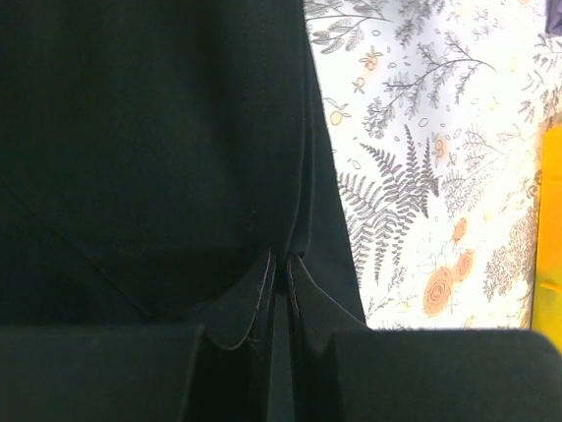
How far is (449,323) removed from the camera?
13.59 inches

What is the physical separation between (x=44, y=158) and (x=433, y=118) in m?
0.241

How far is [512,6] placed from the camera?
305 mm

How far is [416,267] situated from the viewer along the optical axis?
29.6cm

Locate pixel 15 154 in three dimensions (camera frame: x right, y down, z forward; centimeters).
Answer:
(-9.1, -1.9, 13.1)

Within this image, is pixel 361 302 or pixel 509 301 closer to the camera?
pixel 361 302

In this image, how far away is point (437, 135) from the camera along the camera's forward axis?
279 millimetres

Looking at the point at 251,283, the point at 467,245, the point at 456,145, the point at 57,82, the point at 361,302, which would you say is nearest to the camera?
the point at 251,283

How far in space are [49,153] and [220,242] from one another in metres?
0.074

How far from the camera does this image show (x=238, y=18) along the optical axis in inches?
6.21

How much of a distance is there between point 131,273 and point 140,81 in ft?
0.253

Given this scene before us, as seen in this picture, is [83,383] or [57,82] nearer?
[83,383]

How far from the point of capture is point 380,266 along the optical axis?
0.270m

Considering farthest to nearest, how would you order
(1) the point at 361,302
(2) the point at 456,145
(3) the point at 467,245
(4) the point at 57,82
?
(3) the point at 467,245
(2) the point at 456,145
(1) the point at 361,302
(4) the point at 57,82

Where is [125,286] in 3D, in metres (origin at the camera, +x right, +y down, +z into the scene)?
(-0.065, 0.031, 0.159)

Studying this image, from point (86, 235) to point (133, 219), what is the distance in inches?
0.70

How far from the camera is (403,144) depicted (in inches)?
10.18

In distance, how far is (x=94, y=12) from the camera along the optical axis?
0.446 ft

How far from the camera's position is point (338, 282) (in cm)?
23.3

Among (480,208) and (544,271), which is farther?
(544,271)

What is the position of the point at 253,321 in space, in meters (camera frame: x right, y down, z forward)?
(-0.006, 0.023, 0.082)

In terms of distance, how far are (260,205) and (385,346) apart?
14.5cm
